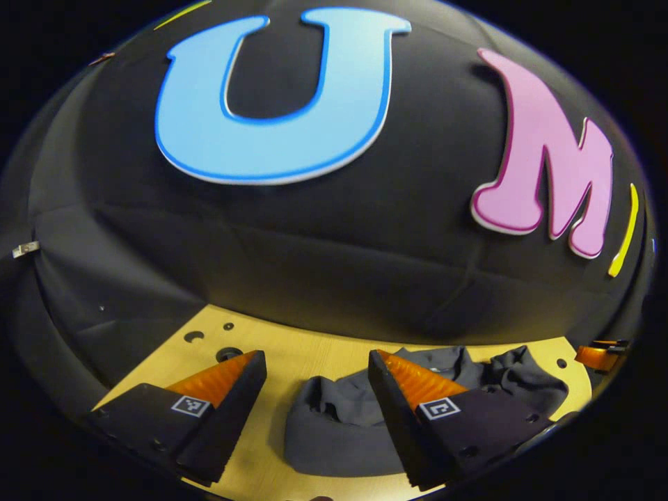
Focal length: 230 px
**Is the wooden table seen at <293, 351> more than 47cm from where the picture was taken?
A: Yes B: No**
B: No

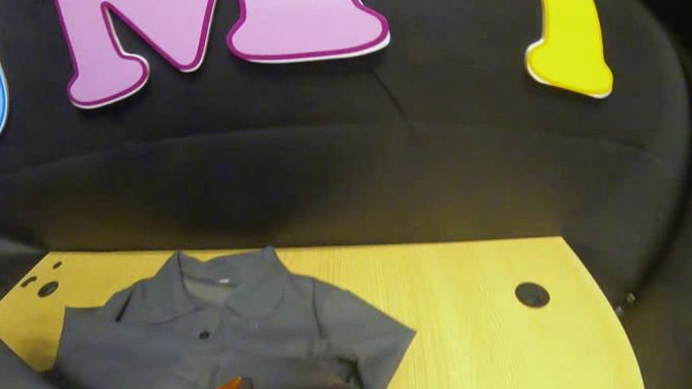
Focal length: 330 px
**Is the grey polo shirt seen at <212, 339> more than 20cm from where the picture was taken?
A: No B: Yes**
B: Yes

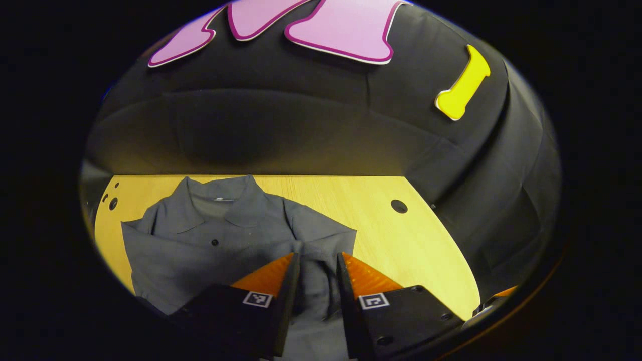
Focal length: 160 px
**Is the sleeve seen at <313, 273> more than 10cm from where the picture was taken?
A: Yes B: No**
A: Yes

